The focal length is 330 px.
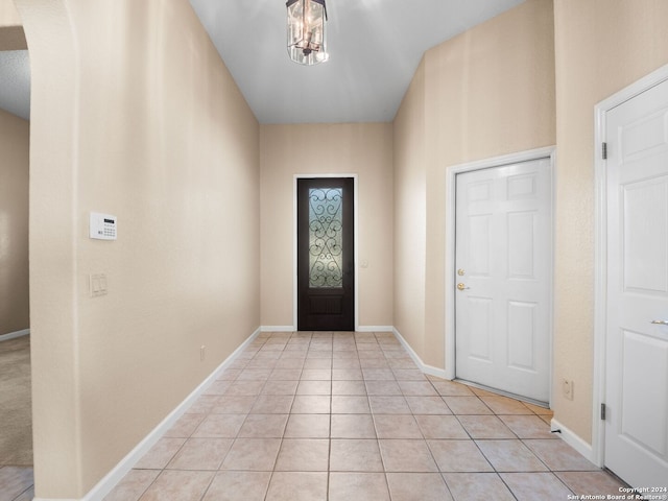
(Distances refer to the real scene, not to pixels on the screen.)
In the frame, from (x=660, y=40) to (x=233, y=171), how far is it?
352 centimetres

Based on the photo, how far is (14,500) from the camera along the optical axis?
1606mm

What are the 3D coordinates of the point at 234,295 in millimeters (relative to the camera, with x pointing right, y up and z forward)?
(-1135, -517, 3793)

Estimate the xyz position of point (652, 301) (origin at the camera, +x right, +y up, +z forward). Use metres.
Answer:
(1.53, -0.24, 1.60)

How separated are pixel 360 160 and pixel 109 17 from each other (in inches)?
146

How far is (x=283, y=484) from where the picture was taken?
5.77 feet

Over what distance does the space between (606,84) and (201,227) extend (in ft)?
9.75

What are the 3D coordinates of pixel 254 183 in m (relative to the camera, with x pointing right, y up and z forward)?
(-1.15, 0.97, 4.80)

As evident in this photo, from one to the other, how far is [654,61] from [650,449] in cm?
185

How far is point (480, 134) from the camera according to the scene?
293 centimetres

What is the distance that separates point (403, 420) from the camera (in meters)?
2.43

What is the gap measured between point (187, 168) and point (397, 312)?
335 cm

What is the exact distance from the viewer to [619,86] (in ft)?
5.78

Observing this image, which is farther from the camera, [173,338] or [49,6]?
[173,338]

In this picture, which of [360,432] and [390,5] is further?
[390,5]

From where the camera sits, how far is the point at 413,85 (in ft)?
12.5

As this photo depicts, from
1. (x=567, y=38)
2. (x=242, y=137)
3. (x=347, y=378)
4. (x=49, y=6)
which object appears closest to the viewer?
(x=49, y=6)

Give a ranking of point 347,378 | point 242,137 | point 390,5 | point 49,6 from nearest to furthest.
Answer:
point 49,6 < point 390,5 < point 347,378 < point 242,137

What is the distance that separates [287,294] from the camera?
512cm

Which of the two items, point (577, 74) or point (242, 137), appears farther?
point (242, 137)

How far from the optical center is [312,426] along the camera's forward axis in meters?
2.34

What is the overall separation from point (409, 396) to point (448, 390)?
382 millimetres

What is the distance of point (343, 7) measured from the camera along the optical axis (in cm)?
271
